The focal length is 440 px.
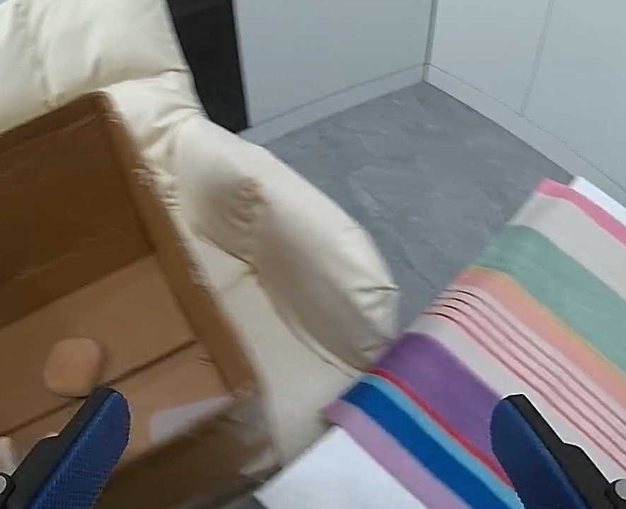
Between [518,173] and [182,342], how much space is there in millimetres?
1140

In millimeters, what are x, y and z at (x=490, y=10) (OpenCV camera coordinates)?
(557, -771, 1127)

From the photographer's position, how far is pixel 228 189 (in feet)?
1.372

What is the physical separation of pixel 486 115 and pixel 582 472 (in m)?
1.518

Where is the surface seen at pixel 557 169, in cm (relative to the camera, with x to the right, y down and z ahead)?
(78.2, -27.7, 121.3)

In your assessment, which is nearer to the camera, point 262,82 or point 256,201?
point 256,201

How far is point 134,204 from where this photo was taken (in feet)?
1.377

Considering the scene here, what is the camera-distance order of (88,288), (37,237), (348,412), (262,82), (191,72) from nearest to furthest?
(348,412), (37,237), (88,288), (191,72), (262,82)

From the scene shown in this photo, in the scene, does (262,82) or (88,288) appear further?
(262,82)

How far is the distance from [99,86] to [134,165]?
28.6 centimetres

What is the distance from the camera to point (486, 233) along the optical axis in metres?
1.046

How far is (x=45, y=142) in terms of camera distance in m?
0.319

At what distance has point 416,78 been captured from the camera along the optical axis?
1508 millimetres

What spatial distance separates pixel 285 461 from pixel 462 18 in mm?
1411

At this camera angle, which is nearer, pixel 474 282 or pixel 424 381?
pixel 424 381

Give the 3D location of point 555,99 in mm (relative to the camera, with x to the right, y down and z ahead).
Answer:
(734, -475, 1107)

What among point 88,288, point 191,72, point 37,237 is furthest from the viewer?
point 191,72

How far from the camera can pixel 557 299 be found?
38.4 cm

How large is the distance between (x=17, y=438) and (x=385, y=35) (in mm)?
1404

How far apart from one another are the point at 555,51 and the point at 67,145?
1253 mm

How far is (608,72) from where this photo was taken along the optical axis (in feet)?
2.975

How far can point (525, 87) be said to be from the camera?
117.9cm

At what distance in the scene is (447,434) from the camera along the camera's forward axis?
30.8 cm
